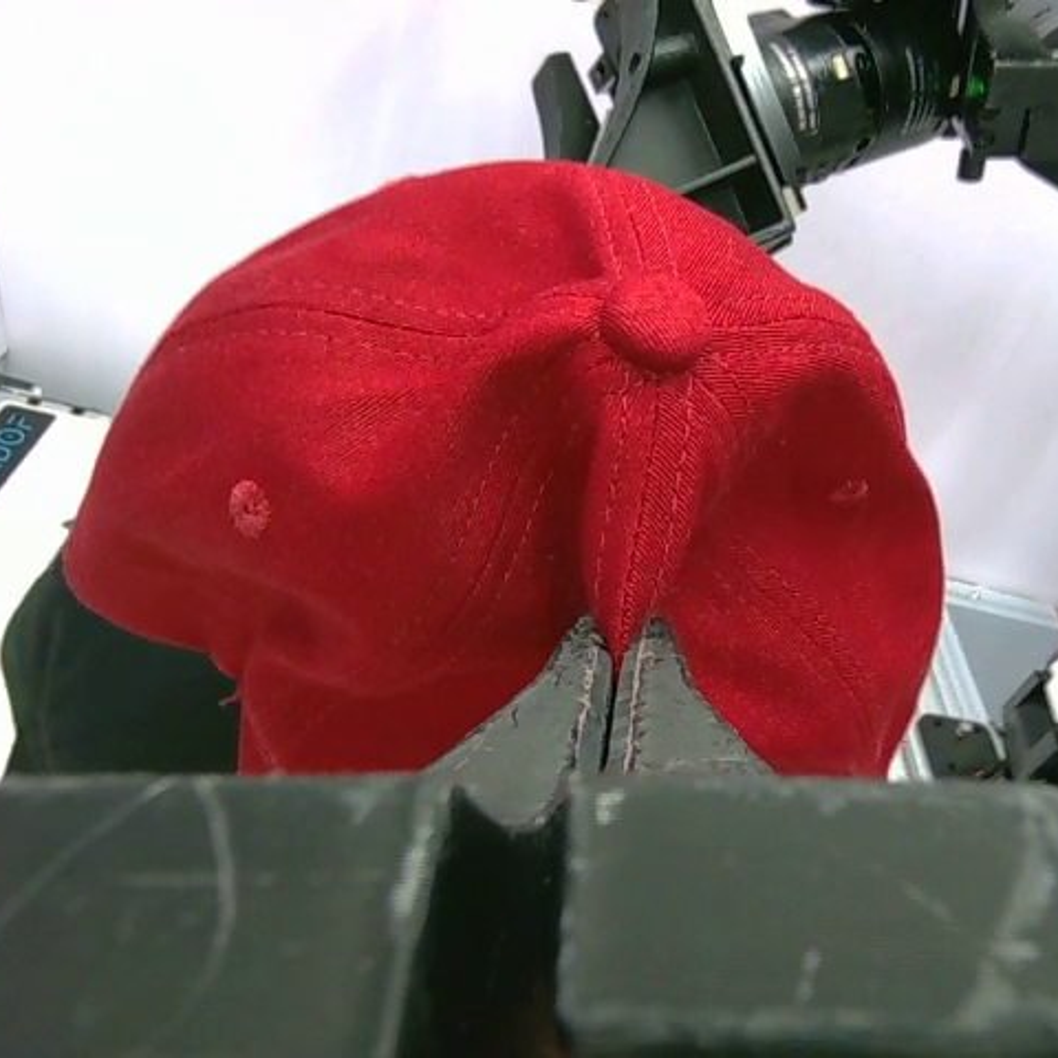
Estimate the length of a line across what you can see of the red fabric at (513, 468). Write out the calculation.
True size ≈ 15.0 cm
Edge pixels: (98, 467), (918, 470)
Size in the image = √((918 - 98)² + (470 - 467)²) = 820 px
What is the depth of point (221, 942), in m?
0.03
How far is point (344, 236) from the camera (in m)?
0.15
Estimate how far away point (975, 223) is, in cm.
63.5
